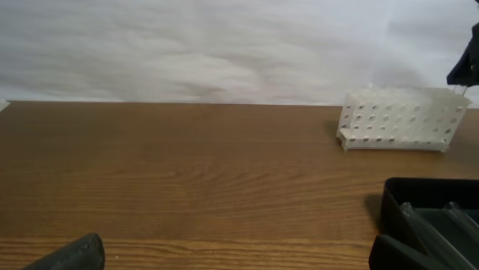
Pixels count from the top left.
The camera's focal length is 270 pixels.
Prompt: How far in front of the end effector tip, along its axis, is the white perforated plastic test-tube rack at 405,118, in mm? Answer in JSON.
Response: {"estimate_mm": 362}

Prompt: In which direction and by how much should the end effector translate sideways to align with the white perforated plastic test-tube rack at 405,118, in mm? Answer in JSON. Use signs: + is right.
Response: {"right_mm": 252}

